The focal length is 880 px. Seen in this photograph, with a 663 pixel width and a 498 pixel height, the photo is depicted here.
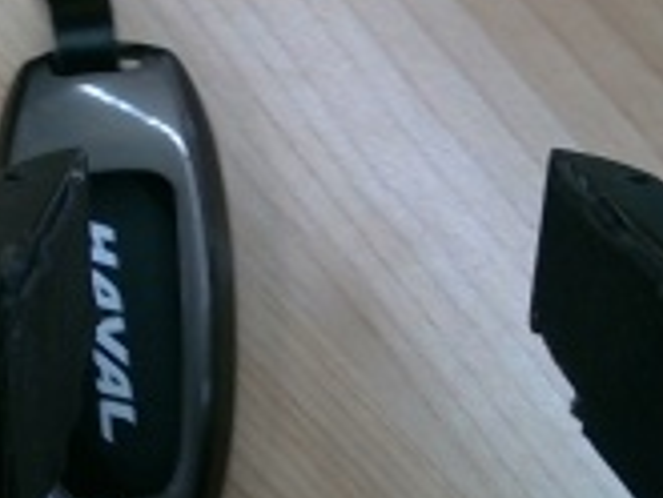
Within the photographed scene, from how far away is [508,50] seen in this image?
0.172 meters

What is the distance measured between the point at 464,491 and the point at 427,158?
6.1cm

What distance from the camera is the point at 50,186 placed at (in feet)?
0.291

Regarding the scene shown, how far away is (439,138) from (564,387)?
51 mm

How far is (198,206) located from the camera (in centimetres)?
14.7

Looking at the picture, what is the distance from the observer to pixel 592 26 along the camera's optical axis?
175 mm

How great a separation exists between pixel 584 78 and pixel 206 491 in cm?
10.5

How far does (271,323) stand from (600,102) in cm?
7.7

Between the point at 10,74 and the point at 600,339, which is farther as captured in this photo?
the point at 10,74

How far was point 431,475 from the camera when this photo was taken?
0.163m

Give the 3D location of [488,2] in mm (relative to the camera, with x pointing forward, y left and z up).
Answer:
(172, -31, 49)

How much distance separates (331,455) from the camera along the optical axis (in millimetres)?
162

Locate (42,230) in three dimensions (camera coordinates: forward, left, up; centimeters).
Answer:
(8.2, 2.8, 0.2)

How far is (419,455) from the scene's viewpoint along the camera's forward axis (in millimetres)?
164

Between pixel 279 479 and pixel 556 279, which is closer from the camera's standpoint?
pixel 556 279

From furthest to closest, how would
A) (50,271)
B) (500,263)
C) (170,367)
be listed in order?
(500,263), (170,367), (50,271)

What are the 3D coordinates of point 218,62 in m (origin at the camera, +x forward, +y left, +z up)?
(0.165, 0.022, 0.036)

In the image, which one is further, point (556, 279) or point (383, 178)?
point (383, 178)

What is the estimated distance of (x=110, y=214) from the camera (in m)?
0.146

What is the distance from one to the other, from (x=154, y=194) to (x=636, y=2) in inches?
4.07

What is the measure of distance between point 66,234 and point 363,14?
100 millimetres

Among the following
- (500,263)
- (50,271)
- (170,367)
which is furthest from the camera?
(500,263)

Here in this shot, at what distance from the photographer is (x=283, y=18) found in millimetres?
168
